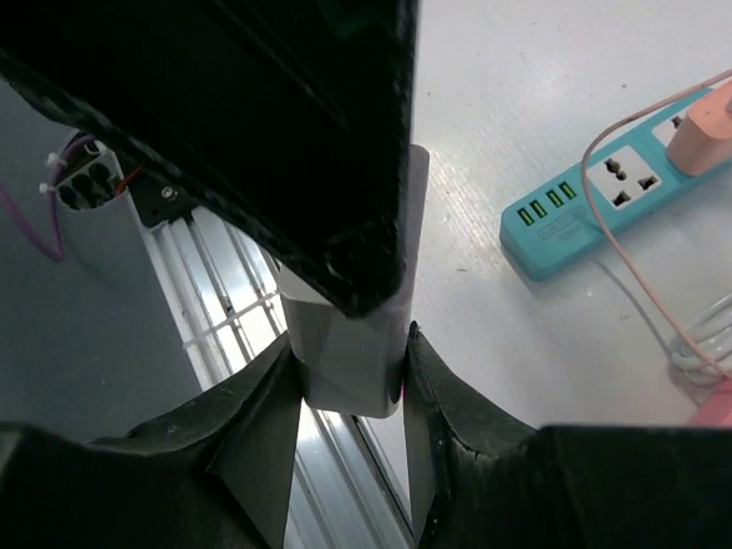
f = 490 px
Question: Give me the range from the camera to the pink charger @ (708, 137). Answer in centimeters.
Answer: 25.8 cm.

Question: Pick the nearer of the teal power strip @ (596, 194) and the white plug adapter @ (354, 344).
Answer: The white plug adapter.

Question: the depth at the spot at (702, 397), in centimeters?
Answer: 28.8 cm.

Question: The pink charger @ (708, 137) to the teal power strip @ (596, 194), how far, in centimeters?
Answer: 6.5 cm.

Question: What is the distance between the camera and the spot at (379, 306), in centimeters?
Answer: 9.6 cm.

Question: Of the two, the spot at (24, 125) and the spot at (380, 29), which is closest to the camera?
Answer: The spot at (380, 29).

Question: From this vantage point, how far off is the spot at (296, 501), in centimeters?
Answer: 33.1 cm.

